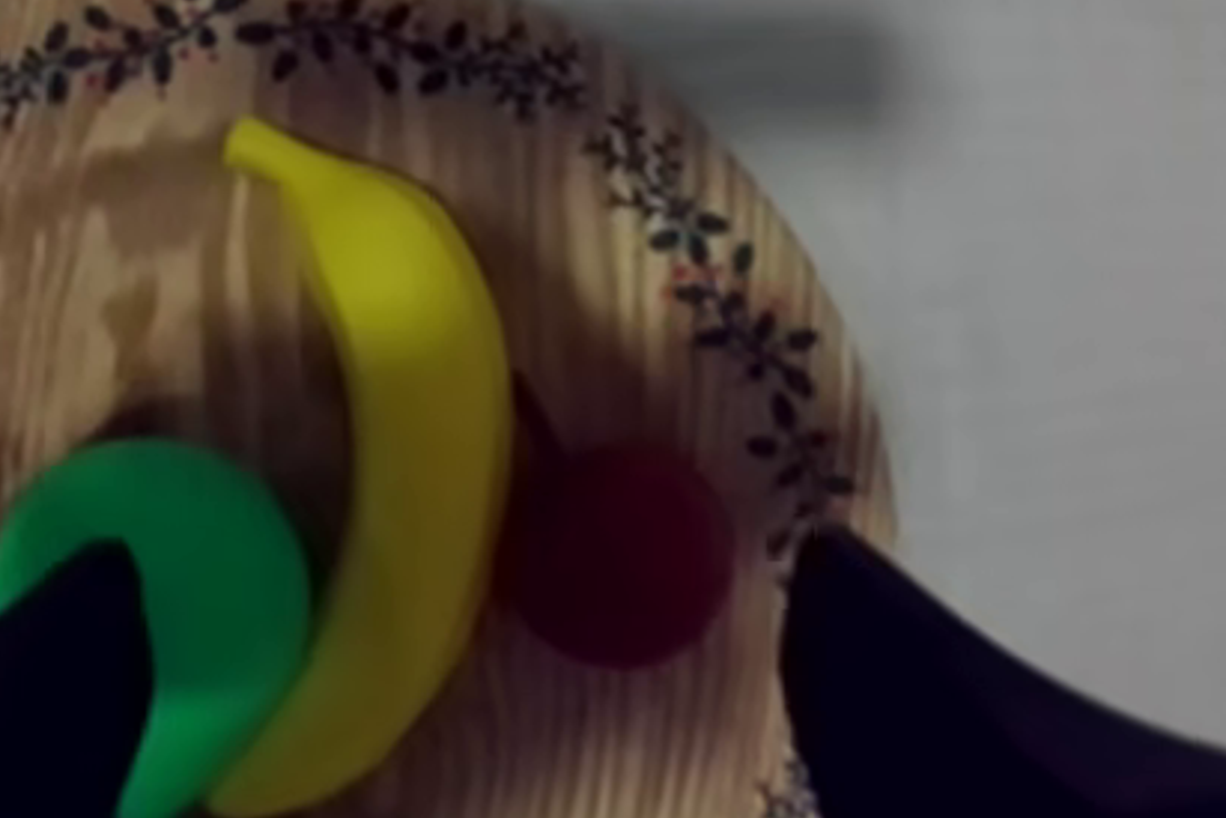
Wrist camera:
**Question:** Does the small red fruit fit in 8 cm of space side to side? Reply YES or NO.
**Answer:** YES

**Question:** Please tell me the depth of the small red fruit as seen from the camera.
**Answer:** 22.7 cm

